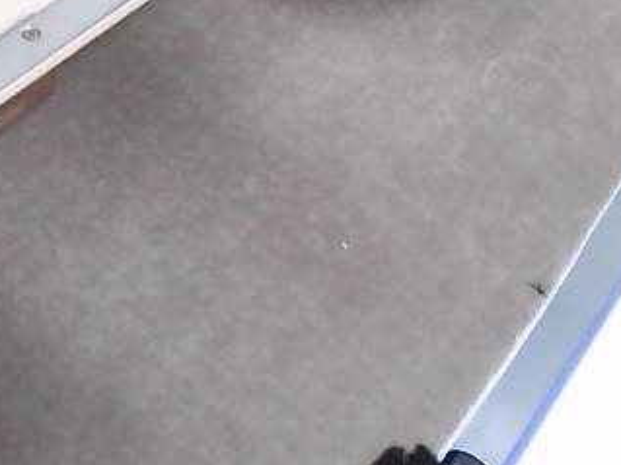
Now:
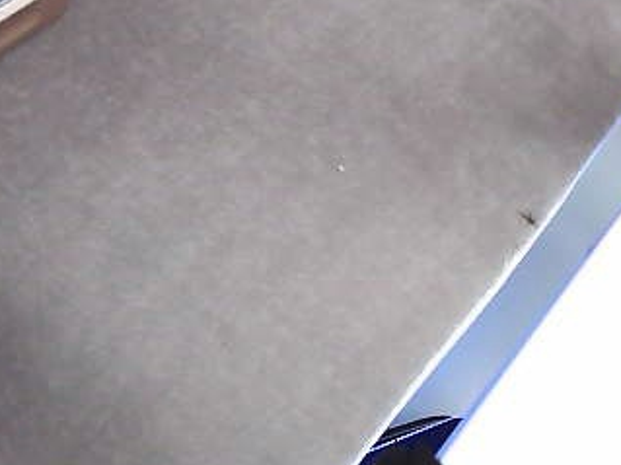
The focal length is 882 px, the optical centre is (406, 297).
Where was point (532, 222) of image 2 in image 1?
[541, 292]
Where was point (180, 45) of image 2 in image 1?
[173, 123]
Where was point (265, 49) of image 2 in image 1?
[262, 122]
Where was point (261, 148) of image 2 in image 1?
[261, 229]
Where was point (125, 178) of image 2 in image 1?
[120, 268]
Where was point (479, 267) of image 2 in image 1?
[491, 343]
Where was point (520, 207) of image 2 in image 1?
[529, 277]
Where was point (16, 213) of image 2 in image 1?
[7, 313]
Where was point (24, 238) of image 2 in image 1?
[16, 340]
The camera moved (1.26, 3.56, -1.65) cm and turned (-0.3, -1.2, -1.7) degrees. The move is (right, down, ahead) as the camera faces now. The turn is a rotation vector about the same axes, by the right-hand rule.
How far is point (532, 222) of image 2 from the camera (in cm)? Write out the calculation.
In image 1: (541, 292)
Lens distortion: small
Without the rotation = (541, 292) rotated by (0.3, 1.2, 1.7) degrees = (560, 292)
Disparity in y = 292 - 222 = 70 px
Pixels from centre = 292 - 297 = -5 px
Depth = (focal length · move down - pixels from centre · move ahead) / disparity = (882 · 3.56 - (-5) · (-1.65)) / 70 = (3139.92 - 8.25) / 70 = 3131.67 / 70 = 44.7 cm
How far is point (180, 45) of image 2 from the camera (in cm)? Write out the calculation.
In image 1: (173, 123)
Lens distortion: small
Without the rotation = (173, 123) rotated by (0.3, 1.2, 1.7) degrees = (198, 113)
Disparity in y = 113 - 45 = 68 px
Pixels from centre = 113 - 297 = -184 px
Depth = (focal length · move down - pixels from centre · move ahead) / disparity = (882 · 3.56 - (-184) · (-1.65)) / 68 = (3139.92 - 303.6) / 68 = 2836.32 / 68 = 41.7 cm
